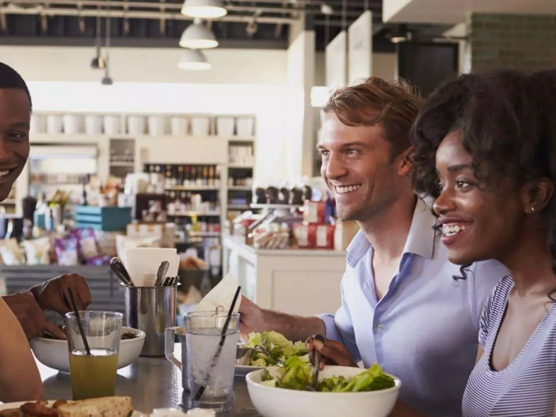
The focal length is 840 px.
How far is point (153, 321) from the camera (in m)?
2.06
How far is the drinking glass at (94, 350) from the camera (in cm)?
156.5
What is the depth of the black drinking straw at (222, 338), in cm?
150.2
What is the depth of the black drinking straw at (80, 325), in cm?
155.7
